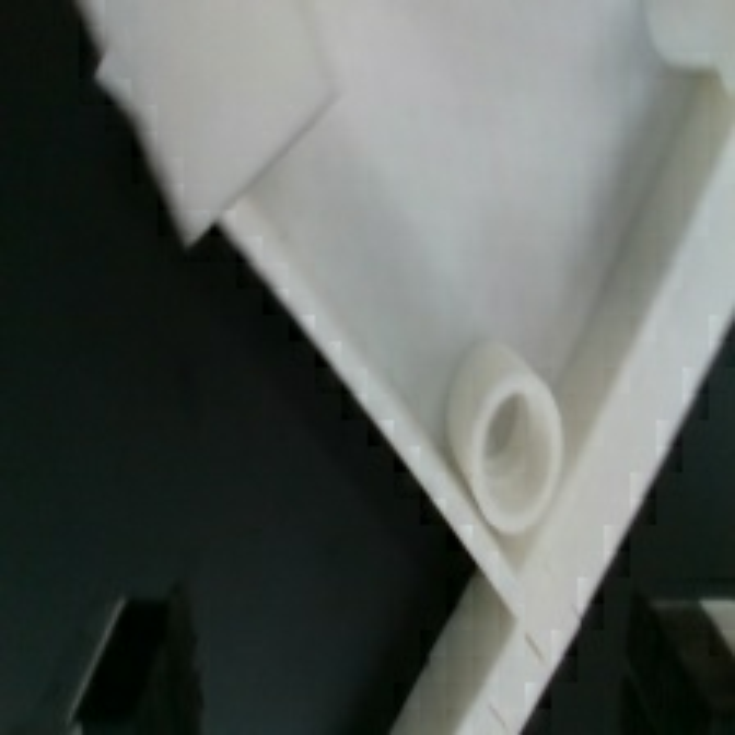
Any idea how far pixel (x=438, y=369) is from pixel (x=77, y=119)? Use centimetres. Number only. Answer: 13.0
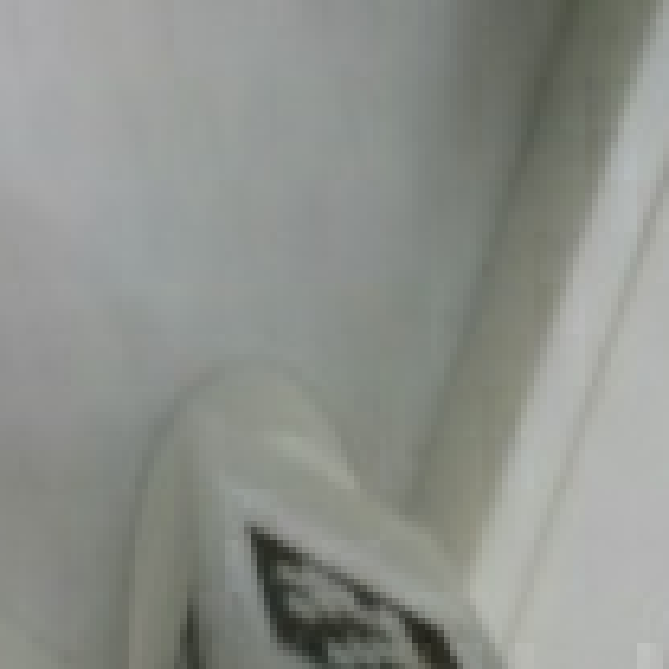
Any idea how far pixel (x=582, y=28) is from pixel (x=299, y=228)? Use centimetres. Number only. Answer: 4.1
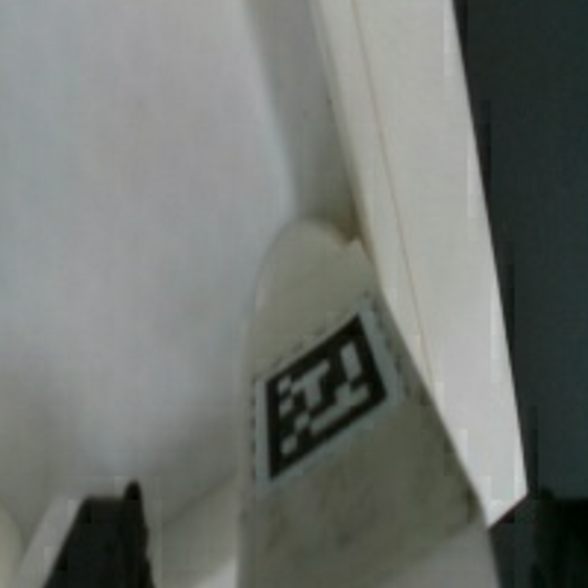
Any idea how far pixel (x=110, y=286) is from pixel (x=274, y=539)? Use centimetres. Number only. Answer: 9.0
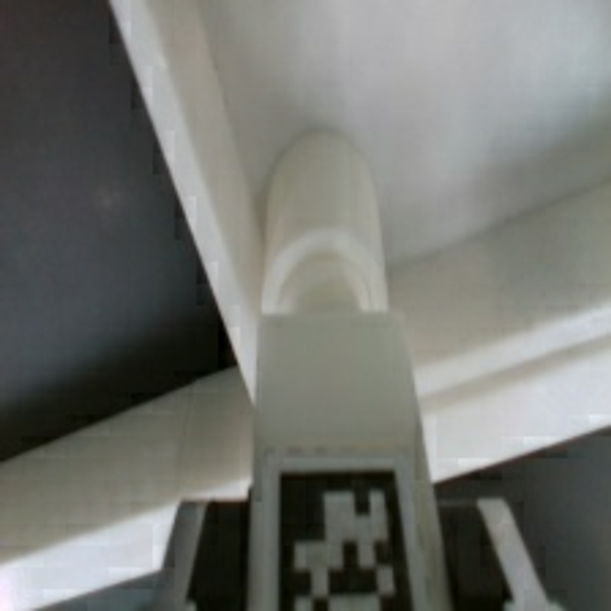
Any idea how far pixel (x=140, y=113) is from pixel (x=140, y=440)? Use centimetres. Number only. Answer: 7.0
